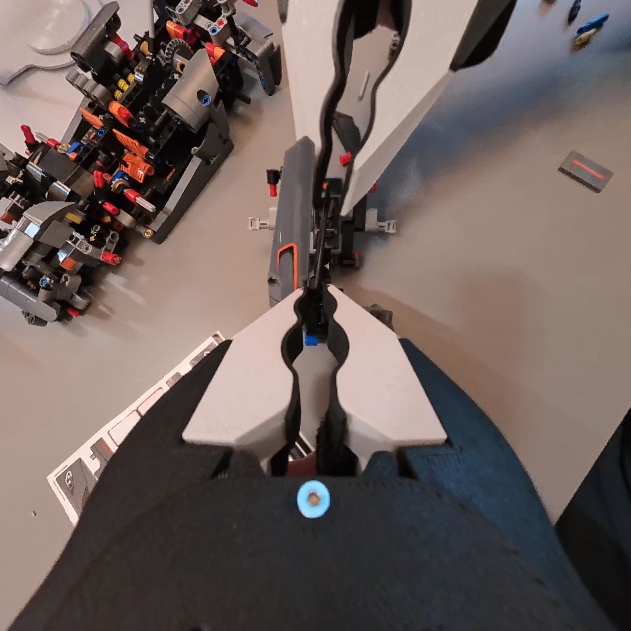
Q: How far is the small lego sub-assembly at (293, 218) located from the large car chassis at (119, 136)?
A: roughly 15.9 cm
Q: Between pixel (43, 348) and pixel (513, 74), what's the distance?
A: roughly 42.3 cm
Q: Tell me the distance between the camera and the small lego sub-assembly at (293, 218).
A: roughly 13.5 cm
